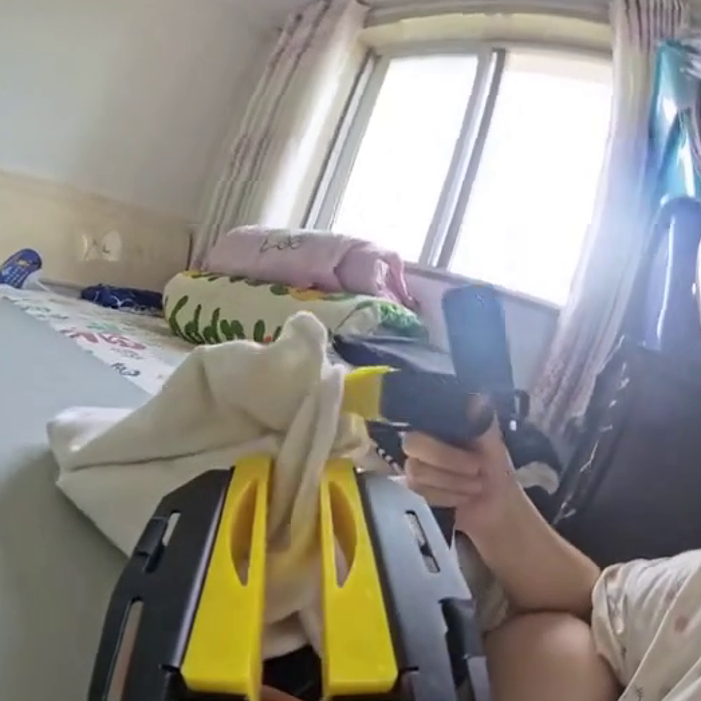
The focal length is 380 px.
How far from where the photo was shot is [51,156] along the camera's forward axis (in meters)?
2.844

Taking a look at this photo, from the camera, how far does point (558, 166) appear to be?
108.60 inches

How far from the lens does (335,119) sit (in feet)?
12.589

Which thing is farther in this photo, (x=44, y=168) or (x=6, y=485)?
(x=44, y=168)

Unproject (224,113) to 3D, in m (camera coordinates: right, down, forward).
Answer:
(-1.417, -3.062, 4.193)

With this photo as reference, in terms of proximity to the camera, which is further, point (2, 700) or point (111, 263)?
point (111, 263)

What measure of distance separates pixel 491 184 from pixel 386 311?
6.491ft

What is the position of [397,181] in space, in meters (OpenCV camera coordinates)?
(0.475, -1.635, 3.551)

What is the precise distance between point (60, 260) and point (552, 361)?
4276 mm

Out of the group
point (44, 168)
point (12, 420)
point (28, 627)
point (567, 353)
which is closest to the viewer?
point (28, 627)

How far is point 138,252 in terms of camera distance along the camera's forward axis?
3.864 metres

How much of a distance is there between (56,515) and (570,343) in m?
2.291

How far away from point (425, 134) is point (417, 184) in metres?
0.584

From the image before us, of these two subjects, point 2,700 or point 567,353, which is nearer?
point 2,700

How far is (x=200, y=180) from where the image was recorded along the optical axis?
4.277 m

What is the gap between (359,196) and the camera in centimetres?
375.7

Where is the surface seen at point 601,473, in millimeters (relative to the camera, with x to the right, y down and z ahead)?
(854, 353, 1078)

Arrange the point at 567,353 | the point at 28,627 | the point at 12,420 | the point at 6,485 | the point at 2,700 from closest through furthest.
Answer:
the point at 2,700 < the point at 28,627 < the point at 6,485 < the point at 12,420 < the point at 567,353

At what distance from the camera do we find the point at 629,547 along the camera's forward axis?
847mm

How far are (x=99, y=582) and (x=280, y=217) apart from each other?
375.8 centimetres

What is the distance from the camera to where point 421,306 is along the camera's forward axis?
8.738 ft

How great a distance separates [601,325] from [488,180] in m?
1.727

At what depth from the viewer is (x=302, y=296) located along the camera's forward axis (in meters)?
2.034
